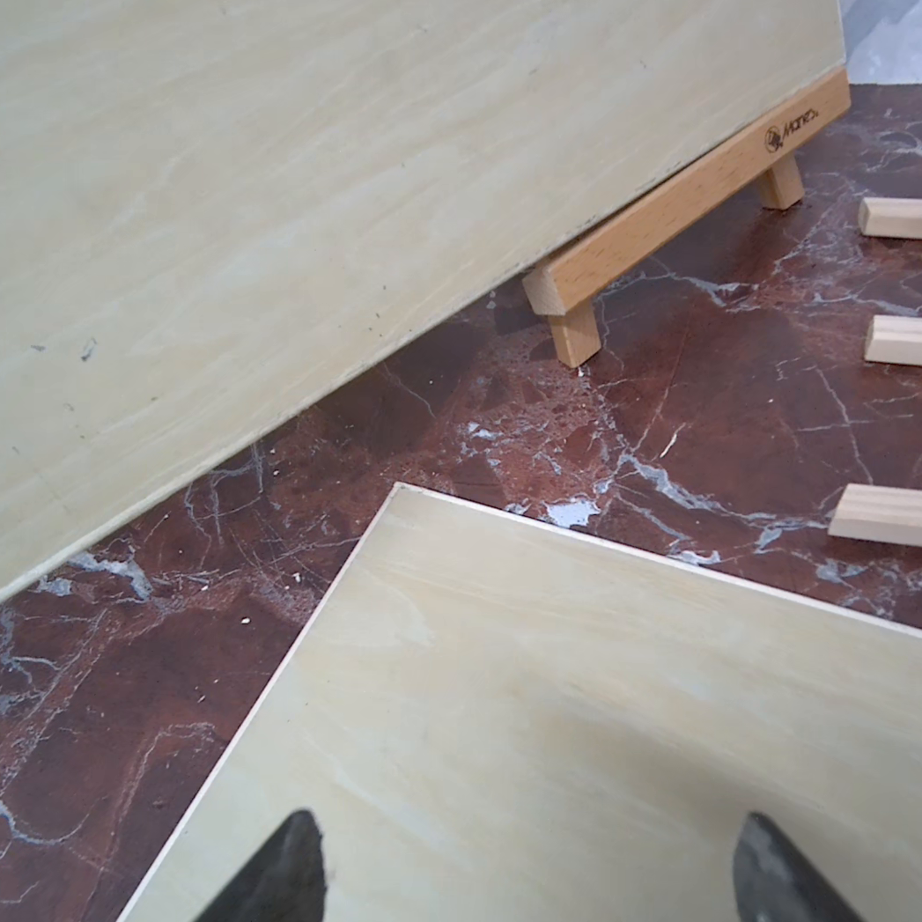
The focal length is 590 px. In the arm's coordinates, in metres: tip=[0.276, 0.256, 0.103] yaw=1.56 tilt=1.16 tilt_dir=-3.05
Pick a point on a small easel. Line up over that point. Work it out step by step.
Small easel: pixel (692, 201)
Where the gripper would land: (593, 913)
Gap right in the picture ≈ 0.066 m
Gap up in the picture ≈ 0.245 m
Picture right, in the arm's axes = (cos(yaw), sin(yaw)) = (cos(1.56), sin(1.56)) = (0.011, 1.000)
Picture up, in the arm's axes = (-sin(yaw), cos(yaw)) = (-1.000, 0.011)
Move = gap right × picture right + gap up × picture up = 0.066 × (0.011, 1.000) + 0.245 × (-1.000, 0.011) = (-0.244, 0.069) m
Goal = tip + move = (0.276, 0.256) + (-0.244, 0.069) = (0.032, 0.325) m
Distance to move = √((-0.244)² + 0.069²) = 0.254 m
Lined up before moving (within 0.02 m)? 0.254 ≥ 0.02, so no
